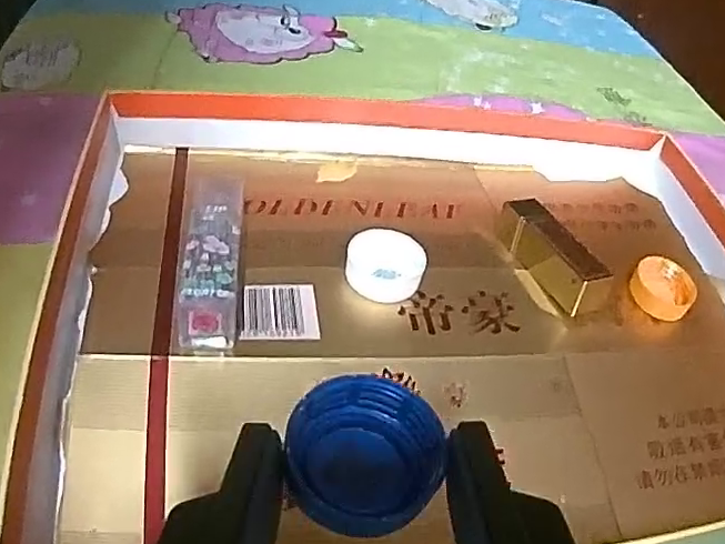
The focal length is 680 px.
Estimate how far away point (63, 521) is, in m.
0.176
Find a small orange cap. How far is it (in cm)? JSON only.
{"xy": [662, 289], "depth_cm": 27.8}
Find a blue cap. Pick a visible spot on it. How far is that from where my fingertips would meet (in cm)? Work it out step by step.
Where the fingertips would meet: at (367, 444), depth ≈ 13.1 cm
Blue cap: at (365, 444), depth ≈ 12.3 cm
Ahead = object depth - fingertip depth = 12.3 - 13.1 = -0.8 cm
Right of the fingertips ≈ 0.0 cm
Down from the fingertips ≈ -0.2 cm
Distance = √(ahead² + right² + down²) = √((-0.8)² + 0.0² + (-0.2)²) = 0.8 cm
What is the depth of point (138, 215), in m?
0.279
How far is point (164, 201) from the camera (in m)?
0.289
